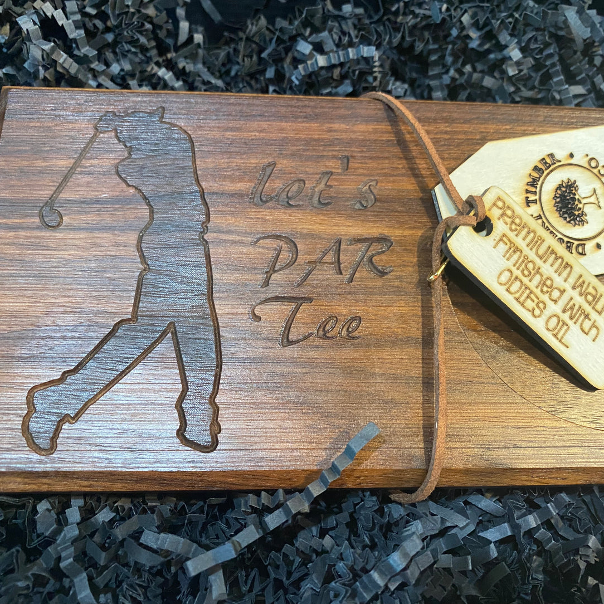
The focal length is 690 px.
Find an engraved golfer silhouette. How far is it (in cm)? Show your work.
Pixel: (155, 291)
Edge pixels: (51, 452), (162, 107)
Size in pixels = √((162 − 51)² + (452 − 107)²) = 362 px
True size ≈ 8.7 cm
Distance = focal length × true size / size in pixels = 690 × 8.7 / 362 = 16.6 cm
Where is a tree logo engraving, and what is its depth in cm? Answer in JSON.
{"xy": [576, 200], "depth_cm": 18.2}
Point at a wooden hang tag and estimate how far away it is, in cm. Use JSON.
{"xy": [546, 290], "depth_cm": 17.0}
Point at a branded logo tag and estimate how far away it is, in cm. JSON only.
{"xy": [589, 191], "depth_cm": 18.4}
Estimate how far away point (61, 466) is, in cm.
15.6
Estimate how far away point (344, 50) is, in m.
0.21
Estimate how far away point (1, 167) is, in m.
0.17
